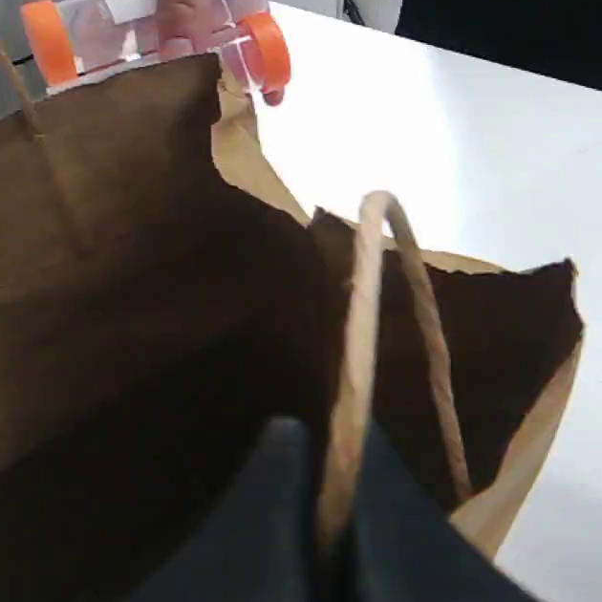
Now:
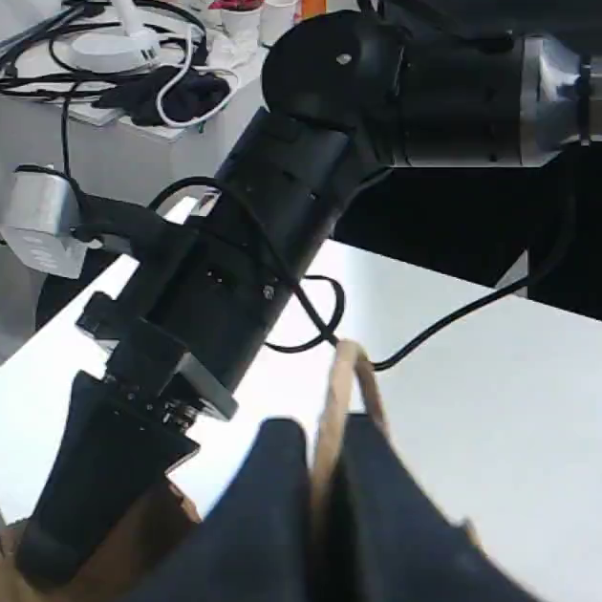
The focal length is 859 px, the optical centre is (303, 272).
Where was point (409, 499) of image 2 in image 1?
on the gripper
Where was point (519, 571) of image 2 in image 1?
[581, 366]
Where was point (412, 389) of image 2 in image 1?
[459, 183]
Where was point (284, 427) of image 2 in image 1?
on the gripper
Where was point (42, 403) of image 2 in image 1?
hidden
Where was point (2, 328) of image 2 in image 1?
hidden
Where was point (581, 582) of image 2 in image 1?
out of view
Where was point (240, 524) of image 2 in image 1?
on the gripper
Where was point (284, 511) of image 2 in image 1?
on the gripper
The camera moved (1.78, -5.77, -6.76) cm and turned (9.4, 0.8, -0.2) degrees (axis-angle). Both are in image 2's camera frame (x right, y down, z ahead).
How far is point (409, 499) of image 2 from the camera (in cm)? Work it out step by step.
Match in image 1: it moves with the camera, so can't triangulate
Depth ≈ 9.3 cm
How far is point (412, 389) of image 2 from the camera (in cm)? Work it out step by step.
Match in image 1: (459, 183)
Lens distortion: small
Corrected for the turn = (459, 183) rotated by (-9.4, -0.8, 0.2) degrees = (446, 325)
Parallax in y = 325 − 389 = -64 px
Pixels from centre = 325 − 272 = 53 px
Depth = (focal length × move down − pixels from centre × move ahead) / parallax = (859 × (-5.77) − 53 × (-6.76)) / (-64) = (-4956.43 − (-358.28)) / (-64) = -4598.15 / (-64) = 71.8 cm
